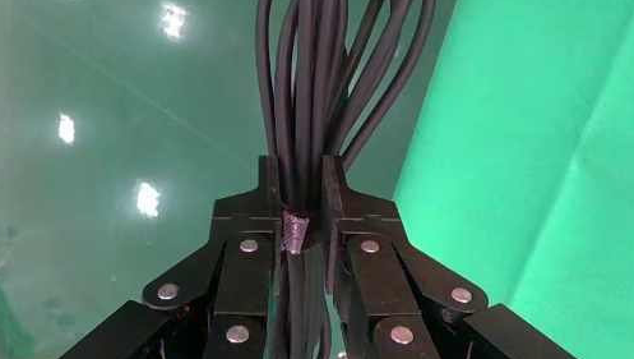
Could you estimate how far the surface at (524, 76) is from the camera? Roughly 39.2 cm
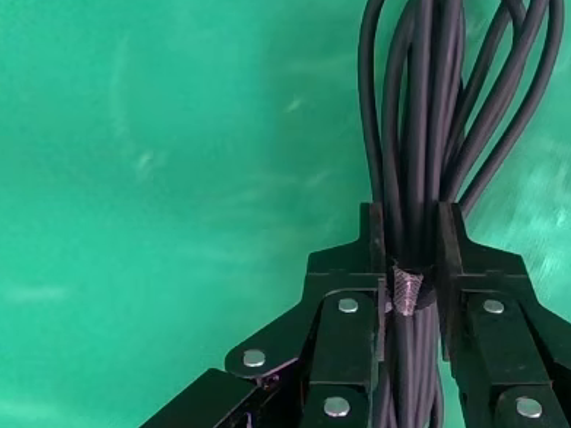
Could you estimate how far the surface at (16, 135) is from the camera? Roughly 20.2 cm
